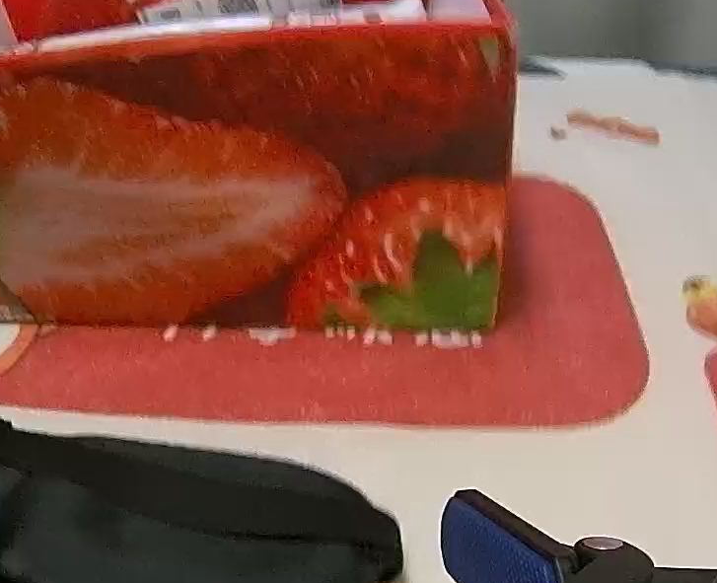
depth margin point x=547, y=36 over point x=590, y=317	860mm.
3D dist point x=547, y=36 to the red rounded mat @ x=562, y=325	998mm.
which farther point x=601, y=95 or the red rounded mat @ x=562, y=325	Point x=601, y=95.
shallower of point x=240, y=275 and point x=181, y=499	Point x=181, y=499.
point x=279, y=400 range from camera	278mm.
range to point x=570, y=241	351mm.
Distance (point x=240, y=275, point x=601, y=95)	324mm.
